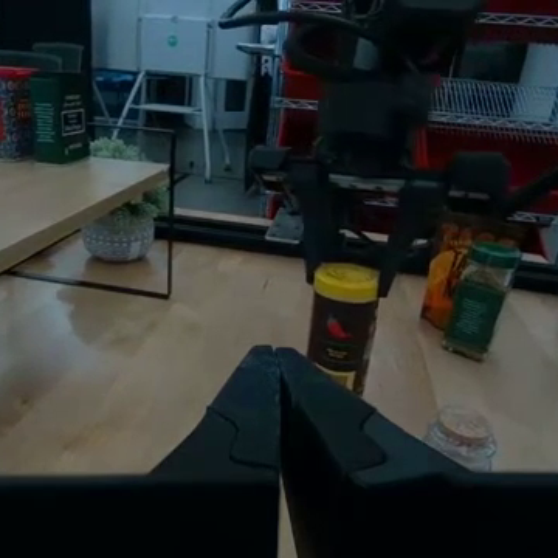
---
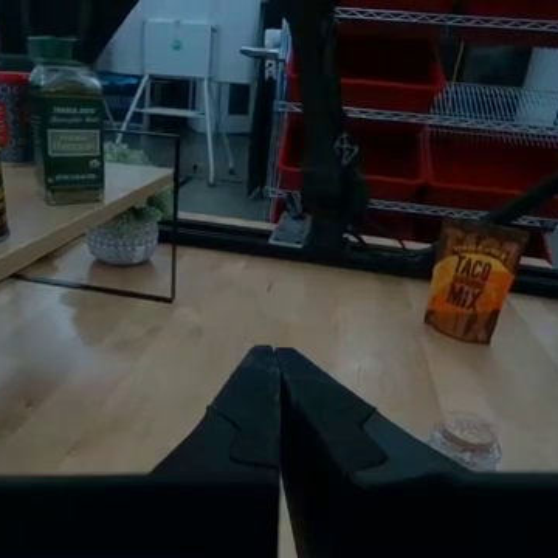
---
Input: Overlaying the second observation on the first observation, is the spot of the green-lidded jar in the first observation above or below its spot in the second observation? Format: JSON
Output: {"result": "below"}
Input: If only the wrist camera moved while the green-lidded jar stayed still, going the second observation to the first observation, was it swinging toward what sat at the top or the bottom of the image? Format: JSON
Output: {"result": "the top"}
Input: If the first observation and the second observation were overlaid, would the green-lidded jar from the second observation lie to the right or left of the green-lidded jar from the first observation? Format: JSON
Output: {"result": "left"}
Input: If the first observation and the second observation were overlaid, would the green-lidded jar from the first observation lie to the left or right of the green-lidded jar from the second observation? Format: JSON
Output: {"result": "right"}
